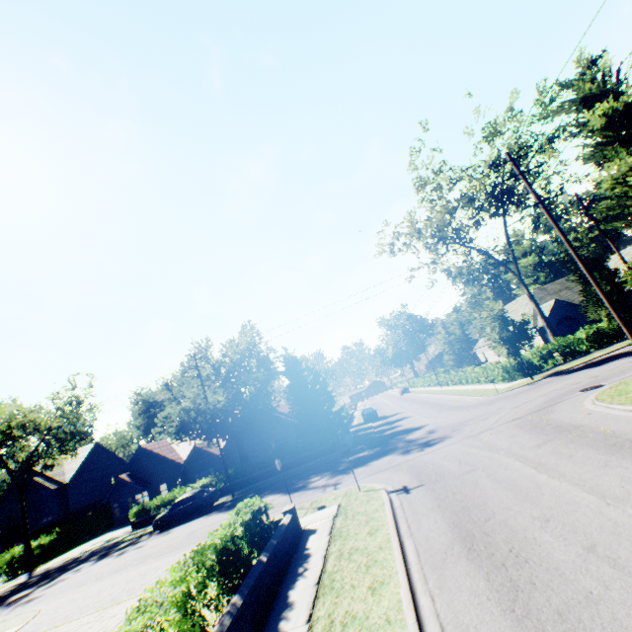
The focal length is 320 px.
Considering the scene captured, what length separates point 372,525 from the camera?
955cm

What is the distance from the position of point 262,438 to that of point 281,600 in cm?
3088

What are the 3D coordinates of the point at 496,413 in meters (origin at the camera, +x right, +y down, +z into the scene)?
(10.22, 5.52, 17.92)

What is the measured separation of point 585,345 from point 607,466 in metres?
23.2

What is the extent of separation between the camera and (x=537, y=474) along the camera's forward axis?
8852mm

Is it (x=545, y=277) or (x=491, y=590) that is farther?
(x=545, y=277)

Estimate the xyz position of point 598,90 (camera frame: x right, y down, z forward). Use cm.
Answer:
(1068, -852, 1193)

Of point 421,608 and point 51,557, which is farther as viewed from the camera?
point 51,557

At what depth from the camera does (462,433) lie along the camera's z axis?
54.3 feet

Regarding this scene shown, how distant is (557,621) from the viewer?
441 centimetres

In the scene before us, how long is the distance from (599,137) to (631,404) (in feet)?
32.0

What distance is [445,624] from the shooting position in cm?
512

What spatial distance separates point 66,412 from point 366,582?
45589mm

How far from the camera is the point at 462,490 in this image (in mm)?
9773

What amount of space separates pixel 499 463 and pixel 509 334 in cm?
1627

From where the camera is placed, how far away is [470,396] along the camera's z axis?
1077 inches

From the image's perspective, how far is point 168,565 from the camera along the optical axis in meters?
13.9

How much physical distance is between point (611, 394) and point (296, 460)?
71.5 feet

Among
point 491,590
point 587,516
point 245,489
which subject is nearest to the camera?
point 491,590

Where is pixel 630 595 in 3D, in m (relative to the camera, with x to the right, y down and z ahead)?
(4.33, 3.86, 4.35)

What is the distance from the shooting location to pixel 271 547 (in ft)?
29.6

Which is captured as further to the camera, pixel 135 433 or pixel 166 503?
pixel 135 433

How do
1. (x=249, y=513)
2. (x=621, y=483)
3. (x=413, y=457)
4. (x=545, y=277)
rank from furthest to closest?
(x=545, y=277), (x=413, y=457), (x=249, y=513), (x=621, y=483)
